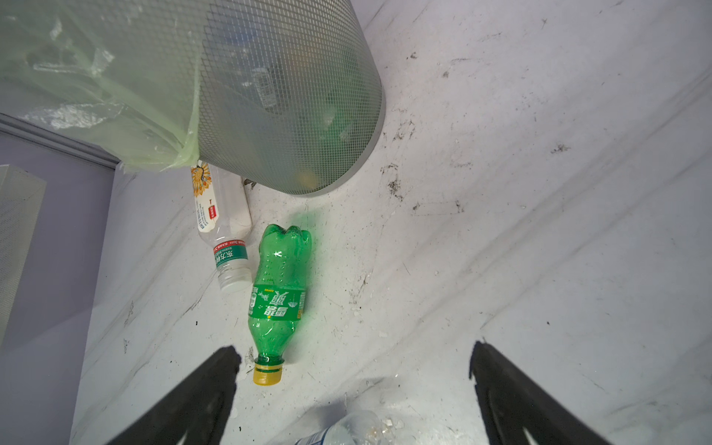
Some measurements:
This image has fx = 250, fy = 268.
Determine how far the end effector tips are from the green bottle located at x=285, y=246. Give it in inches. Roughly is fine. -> 8
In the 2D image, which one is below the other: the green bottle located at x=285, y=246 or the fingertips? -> the fingertips
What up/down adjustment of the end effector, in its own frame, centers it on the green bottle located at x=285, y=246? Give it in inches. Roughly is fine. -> 3 down
